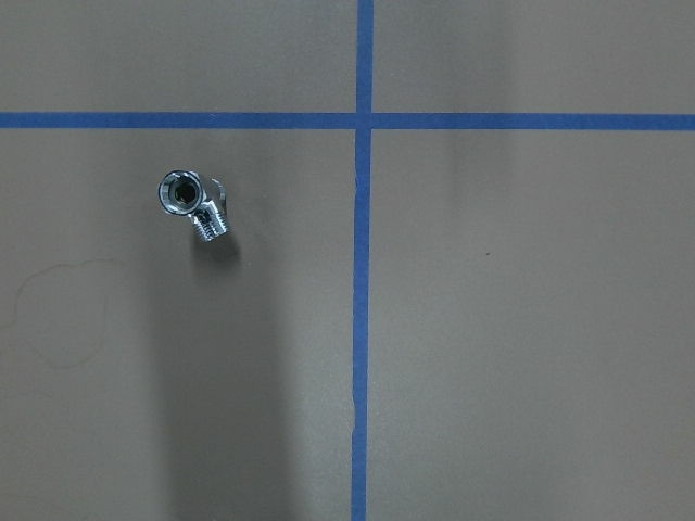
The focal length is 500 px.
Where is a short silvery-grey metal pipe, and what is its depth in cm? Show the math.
Location: (193, 195)
Opposite edges: (166, 176), (228, 225)
Size in the image = sqrt((228 - 166)**2 + (225 - 176)**2) = 79 px
Real size ~ 4.4 cm
Distance = focal length * real size / size in the image = 500 * 4.4 / 79 = 27.8 cm
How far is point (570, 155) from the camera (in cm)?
31.8
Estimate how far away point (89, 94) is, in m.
0.316
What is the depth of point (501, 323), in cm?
33.0
